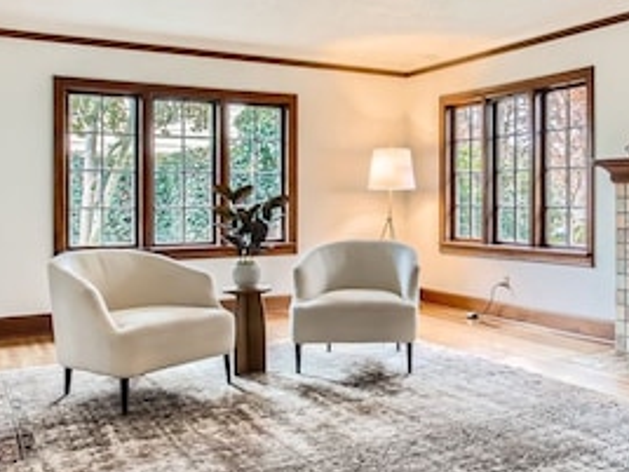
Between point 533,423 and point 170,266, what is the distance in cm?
239

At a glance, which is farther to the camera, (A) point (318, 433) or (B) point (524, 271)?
(B) point (524, 271)

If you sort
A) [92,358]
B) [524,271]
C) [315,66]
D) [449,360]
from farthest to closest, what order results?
1. [315,66]
2. [524,271]
3. [449,360]
4. [92,358]

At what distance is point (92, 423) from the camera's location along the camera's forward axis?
4016 millimetres

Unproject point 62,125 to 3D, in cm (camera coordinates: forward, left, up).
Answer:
(660, 192, 88)

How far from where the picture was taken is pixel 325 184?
24.7 ft

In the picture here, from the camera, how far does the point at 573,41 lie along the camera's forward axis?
5.70 m

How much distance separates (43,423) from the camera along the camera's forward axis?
4044 mm

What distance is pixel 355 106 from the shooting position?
7.64m

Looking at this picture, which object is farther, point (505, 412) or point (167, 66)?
point (167, 66)

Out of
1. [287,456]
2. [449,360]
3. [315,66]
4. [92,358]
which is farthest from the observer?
[315,66]

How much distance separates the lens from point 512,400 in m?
3.98

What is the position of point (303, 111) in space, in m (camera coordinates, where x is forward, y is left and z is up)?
(7.42, 0.07, 1.17)

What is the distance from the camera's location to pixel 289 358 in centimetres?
532

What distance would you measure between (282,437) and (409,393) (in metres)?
0.91

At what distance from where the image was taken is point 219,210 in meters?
5.18

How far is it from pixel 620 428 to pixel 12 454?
261 cm

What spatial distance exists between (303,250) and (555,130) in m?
2.63

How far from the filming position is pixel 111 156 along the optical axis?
6.90 m

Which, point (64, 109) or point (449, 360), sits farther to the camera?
point (64, 109)

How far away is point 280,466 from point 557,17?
392 centimetres

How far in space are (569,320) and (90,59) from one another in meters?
4.35

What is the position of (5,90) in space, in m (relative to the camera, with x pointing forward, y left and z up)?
(6.49, 2.29, 1.13)
